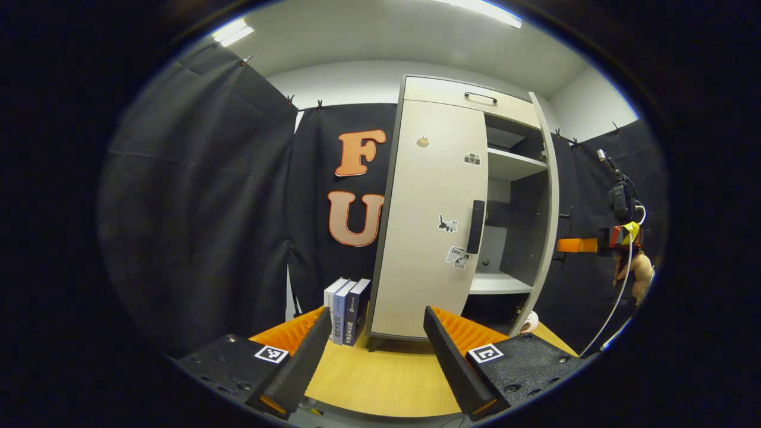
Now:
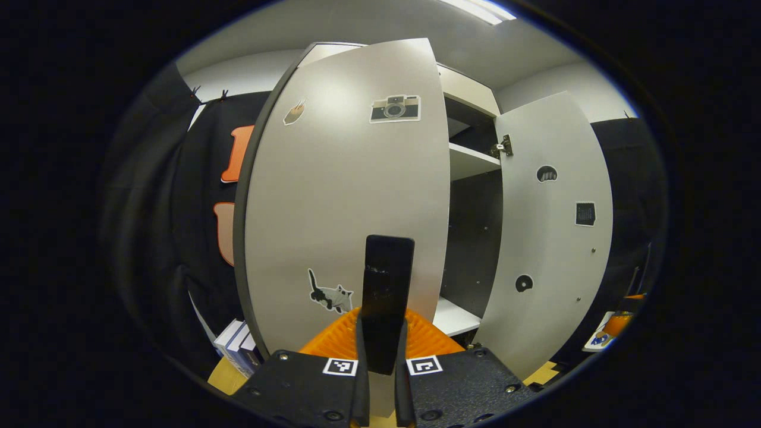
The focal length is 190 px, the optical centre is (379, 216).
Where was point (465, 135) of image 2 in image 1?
[523, 143]
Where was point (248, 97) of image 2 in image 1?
[343, 108]
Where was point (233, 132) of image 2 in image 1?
[340, 137]
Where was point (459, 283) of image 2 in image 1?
[518, 259]
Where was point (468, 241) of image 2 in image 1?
[526, 225]
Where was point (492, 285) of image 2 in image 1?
[540, 260]
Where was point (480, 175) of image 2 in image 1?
[533, 175]
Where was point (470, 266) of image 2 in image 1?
[526, 244]
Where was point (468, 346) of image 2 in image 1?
[518, 311]
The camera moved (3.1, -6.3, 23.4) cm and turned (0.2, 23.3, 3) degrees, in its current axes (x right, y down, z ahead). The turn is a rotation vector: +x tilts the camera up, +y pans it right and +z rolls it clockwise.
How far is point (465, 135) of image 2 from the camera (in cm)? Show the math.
Same point in image 1: (523, 143)
Lens distortion: too large to triangulate
Depth by eye ≈ 49.5 cm
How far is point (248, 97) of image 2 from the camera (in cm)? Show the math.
Same point in image 1: (343, 108)
Lens distortion: too large to triangulate
Depth by eye ≈ 60.0 cm
